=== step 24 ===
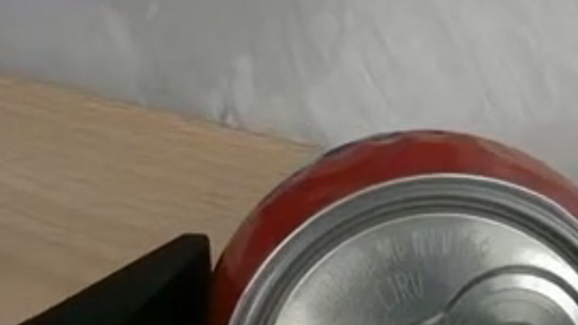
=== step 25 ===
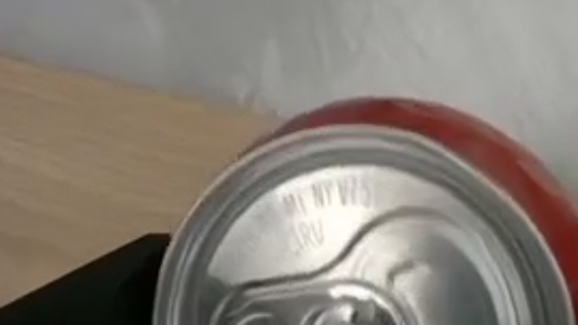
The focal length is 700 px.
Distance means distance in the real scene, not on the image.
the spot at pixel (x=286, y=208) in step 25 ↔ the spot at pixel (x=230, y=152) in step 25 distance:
6 inches
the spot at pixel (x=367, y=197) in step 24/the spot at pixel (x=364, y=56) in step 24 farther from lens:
The spot at pixel (x=364, y=56) in step 24
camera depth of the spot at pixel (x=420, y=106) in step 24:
10 inches
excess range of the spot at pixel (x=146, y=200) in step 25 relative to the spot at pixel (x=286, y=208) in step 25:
6 inches
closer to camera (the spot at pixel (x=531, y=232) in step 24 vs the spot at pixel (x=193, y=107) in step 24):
The spot at pixel (x=531, y=232) in step 24
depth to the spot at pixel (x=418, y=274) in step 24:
3 inches
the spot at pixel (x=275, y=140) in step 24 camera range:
9 inches
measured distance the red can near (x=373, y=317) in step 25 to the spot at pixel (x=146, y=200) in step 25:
6 inches
